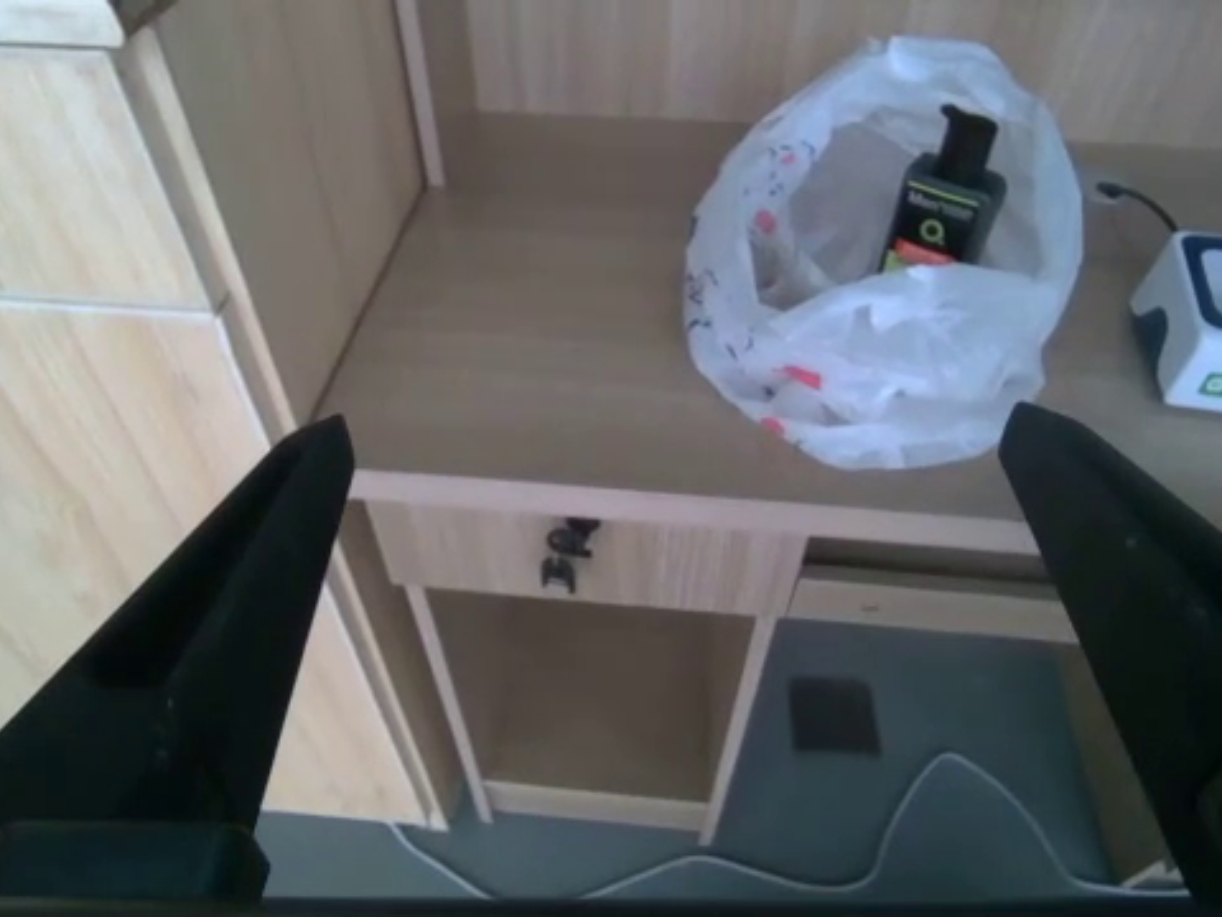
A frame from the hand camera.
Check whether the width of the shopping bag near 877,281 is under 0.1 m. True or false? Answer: False
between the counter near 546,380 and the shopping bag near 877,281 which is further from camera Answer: counter
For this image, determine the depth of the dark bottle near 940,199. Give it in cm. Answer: 54.8
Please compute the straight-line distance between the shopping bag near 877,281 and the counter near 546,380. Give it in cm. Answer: 22.8
